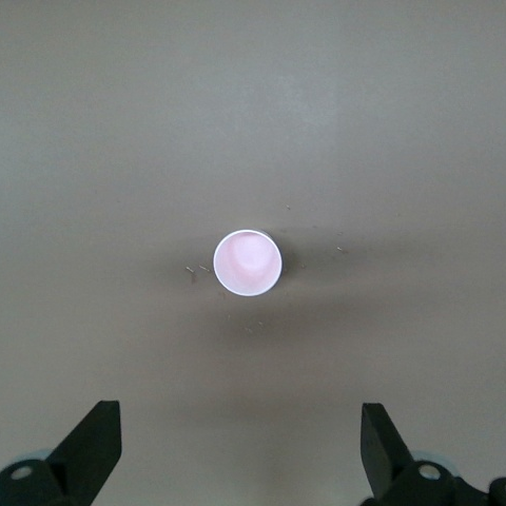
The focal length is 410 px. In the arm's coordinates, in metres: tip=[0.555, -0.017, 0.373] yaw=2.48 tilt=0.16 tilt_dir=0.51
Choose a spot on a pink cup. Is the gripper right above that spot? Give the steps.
Pink cup: at (248, 258)
Going straight down, the gripper lands at: (276, 247)
Gap right in the image ≈ -0.039 m
Gap up in the image ≈ -0.023 m
Image right, in the arm's axes = (cos(yaw), sin(yaw)) = (cos(2.48), sin(2.48)) = (-0.789, 0.614)
Image up, in the arm's axes = (-sin(yaw), cos(yaw)) = (-0.614, -0.789)
Move = gap right · image right + gap up · image up = -0.039 · (-0.789, 0.614) + (-0.023) · (-0.614, -0.789) = (0.045, -0.006) m
Goal = tip + move = (0.555, -0.017) + (0.045, -0.006) = (0.600, -0.023) m
Length of the move = √(0.045² + (-0.006)²) = 0.045 m
Lined up (within 0.02 m)? 0.045 ≥ 0.02, so no
